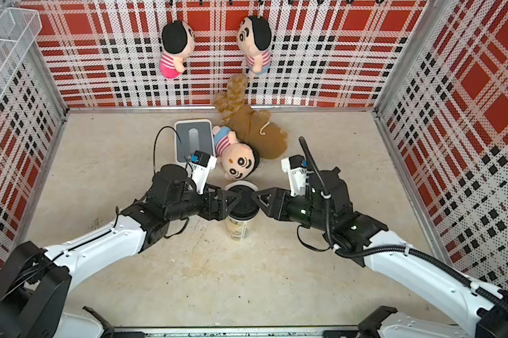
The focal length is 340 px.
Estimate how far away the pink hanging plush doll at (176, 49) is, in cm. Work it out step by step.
Real size ≈ 16.8 cm
Edges: (176, 20), (176, 78)
Size in pixels = 78 − 20 = 58 px
Depth = focal length × real size / size in pixels = 340 × 16.8 / 58 = 98.5 cm
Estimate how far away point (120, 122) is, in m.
1.213
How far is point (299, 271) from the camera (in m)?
0.873
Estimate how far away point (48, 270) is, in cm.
46.8
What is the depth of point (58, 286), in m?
0.428
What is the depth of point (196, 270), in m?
0.868
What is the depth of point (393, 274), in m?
0.542
